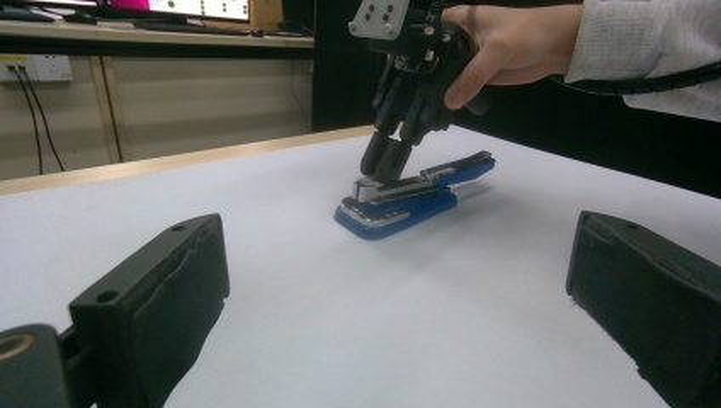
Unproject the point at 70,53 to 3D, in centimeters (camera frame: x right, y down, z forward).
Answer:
(-86.5, -45.0, 109.1)

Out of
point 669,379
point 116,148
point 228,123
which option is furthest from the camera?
point 228,123

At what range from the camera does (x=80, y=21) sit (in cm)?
116.2

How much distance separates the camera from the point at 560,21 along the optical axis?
0.29 meters

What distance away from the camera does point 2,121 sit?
1127 mm

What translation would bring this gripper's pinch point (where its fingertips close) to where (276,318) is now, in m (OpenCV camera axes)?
(-0.061, 0.063, 0.113)

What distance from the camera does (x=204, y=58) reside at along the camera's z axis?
1.43 meters

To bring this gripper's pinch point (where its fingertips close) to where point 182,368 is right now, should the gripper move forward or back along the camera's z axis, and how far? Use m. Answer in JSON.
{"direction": "back", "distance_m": 0.042}

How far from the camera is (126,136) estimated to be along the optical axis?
136.0 centimetres

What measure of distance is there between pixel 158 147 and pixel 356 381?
59.91 inches

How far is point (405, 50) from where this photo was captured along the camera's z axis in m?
0.28

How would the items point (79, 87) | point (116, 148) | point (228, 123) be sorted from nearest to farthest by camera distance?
point (79, 87) → point (116, 148) → point (228, 123)

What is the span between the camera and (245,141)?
1686 mm

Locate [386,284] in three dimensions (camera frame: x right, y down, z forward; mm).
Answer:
(19, 58, 266)

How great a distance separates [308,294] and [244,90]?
1528 mm

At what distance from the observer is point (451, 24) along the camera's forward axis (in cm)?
28.6

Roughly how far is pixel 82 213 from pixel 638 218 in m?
0.56

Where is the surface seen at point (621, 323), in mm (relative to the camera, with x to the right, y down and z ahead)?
(55, 25, 77)

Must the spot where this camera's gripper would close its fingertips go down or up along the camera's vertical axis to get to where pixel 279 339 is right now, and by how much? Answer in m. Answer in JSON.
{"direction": "down", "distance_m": 0.070}

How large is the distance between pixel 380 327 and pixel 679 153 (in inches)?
28.34

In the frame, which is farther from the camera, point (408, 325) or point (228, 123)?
point (228, 123)

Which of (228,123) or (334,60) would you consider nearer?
(334,60)

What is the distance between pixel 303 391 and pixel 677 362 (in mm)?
160

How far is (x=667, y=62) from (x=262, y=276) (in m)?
0.35

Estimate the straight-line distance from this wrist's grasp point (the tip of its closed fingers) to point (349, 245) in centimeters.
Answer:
19.7

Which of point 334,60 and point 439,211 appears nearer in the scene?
point 439,211

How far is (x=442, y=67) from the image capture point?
0.949ft
